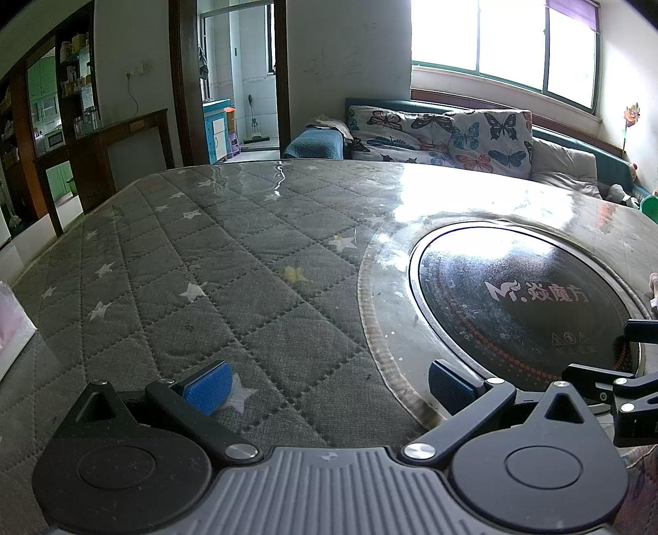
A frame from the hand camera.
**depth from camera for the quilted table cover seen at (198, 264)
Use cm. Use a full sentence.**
Looking through the camera, the quilted table cover seen at (198, 264) is about 23.8 cm away.

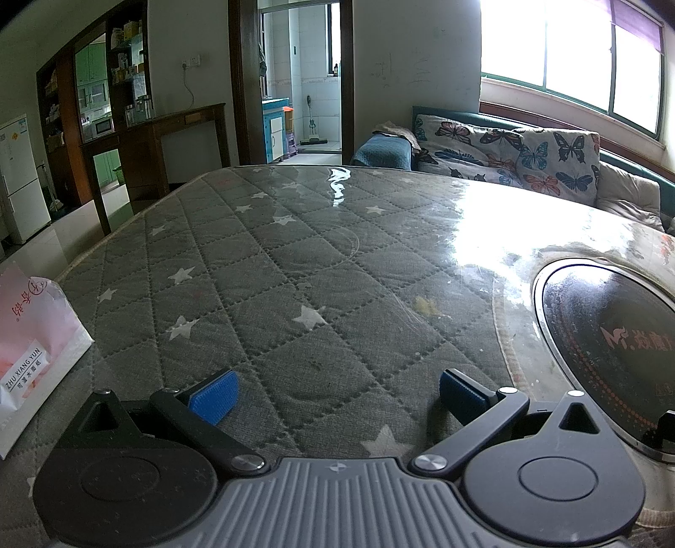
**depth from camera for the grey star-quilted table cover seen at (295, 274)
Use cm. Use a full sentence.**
Looking through the camera, the grey star-quilted table cover seen at (295, 274) is about 23.4 cm away.

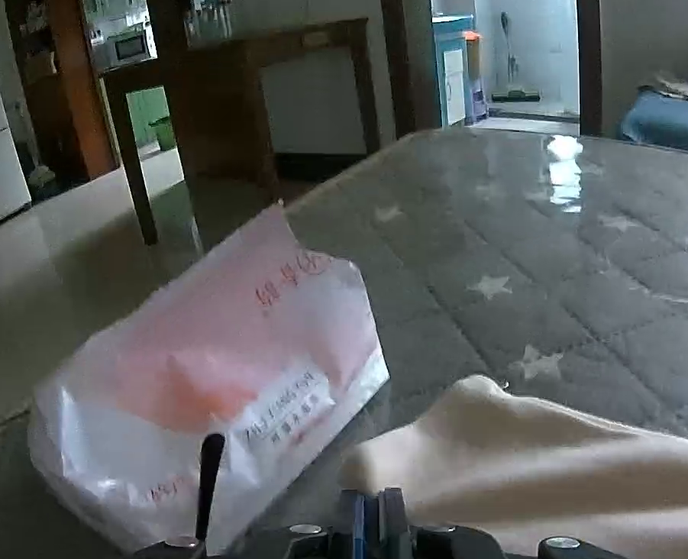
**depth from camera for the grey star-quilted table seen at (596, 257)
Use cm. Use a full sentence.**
Looking through the camera, the grey star-quilted table seen at (596, 257) is about 29.7 cm away.

